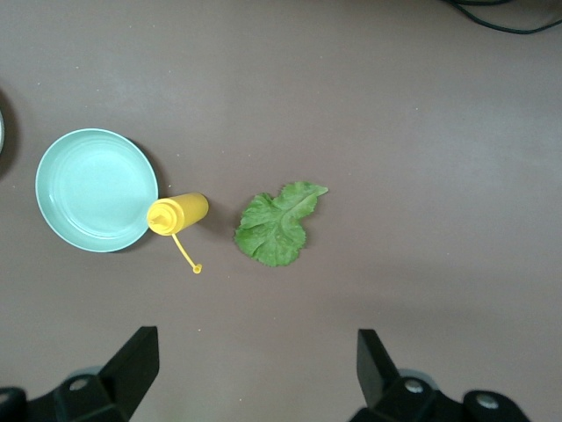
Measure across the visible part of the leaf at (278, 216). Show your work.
Physical span ≈ 14.1 cm
Edges: (259, 261), (293, 183)
Apparent span = √((293 - 259)² + (261 - 183)²) = 85 px
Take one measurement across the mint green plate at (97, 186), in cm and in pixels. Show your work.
Physical span ≈ 19.6 cm
Edges: (77, 246), (113, 133)
Apparent span = √((113 - 77)² + (246 - 133)²) = 119 px
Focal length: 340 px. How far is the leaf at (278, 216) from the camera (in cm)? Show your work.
Distance from the camera = focal length × physical span / apparent span = 340 × 14.1 / 85 = 56.4 cm
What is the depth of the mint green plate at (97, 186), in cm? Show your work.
Distance from the camera = focal length × physical span / apparent span = 340 × 19.6 / 119 = 56.0 cm
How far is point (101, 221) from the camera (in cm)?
56.6
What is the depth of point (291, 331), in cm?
59.3
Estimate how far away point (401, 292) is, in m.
0.578
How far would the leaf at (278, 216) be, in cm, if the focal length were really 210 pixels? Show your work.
Distance from the camera = focal length × physical span / apparent span = 210 × 14.1 / 85 = 34.8 cm
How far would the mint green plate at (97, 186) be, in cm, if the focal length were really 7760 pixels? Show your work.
Distance from the camera = focal length × physical span / apparent span = 7760 × 19.6 / 119 = 1278.1 cm
